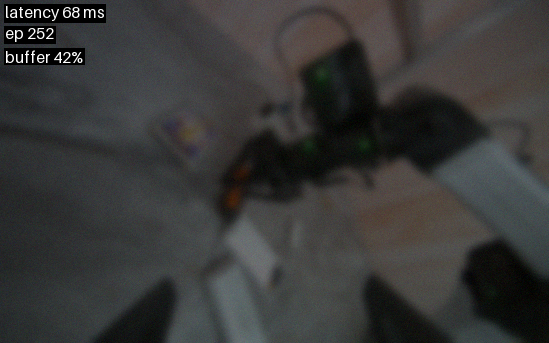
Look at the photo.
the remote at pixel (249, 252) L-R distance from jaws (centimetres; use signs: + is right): -2.5
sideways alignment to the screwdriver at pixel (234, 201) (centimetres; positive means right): -4.7
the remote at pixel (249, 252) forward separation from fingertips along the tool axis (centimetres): 14.5
